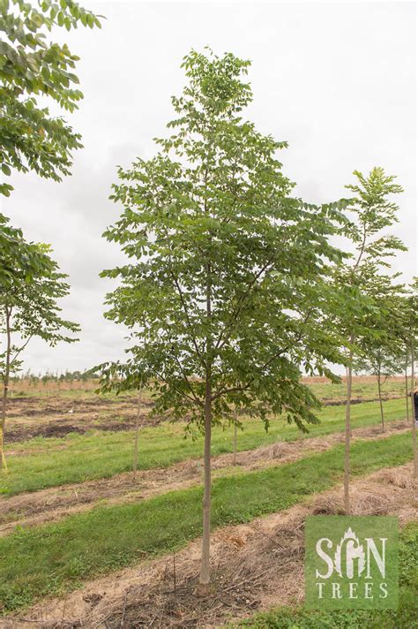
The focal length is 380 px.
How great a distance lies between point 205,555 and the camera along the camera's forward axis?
5.99 metres

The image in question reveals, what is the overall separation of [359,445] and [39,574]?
47.3 feet

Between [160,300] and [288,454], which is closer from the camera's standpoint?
[160,300]

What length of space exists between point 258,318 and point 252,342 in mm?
365

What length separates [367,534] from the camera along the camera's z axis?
7.66 m

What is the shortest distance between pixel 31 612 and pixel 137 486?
20.6 ft

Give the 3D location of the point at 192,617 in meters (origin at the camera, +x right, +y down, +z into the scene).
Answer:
(-0.23, 4.23, 5.28)

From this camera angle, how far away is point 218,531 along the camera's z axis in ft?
27.6

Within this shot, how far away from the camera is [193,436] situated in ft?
22.0

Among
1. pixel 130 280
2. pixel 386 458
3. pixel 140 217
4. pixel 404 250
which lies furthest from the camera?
pixel 386 458

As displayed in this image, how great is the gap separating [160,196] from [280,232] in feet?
6.33

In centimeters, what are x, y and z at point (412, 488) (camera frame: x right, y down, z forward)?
(580, 497, 1075)

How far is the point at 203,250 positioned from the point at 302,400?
262cm

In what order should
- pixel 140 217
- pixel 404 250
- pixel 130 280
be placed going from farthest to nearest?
1. pixel 404 250
2. pixel 130 280
3. pixel 140 217

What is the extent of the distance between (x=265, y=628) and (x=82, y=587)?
3.49 metres

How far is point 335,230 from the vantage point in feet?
15.5

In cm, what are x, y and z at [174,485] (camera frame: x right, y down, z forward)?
(-111, 542, 1197)

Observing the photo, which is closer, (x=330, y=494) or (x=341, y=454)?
(x=330, y=494)

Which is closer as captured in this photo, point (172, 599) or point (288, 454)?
point (172, 599)

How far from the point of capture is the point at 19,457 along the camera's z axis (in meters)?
16.8

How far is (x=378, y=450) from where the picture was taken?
1608cm

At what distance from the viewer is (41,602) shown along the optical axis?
6176 mm

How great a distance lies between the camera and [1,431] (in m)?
11.4
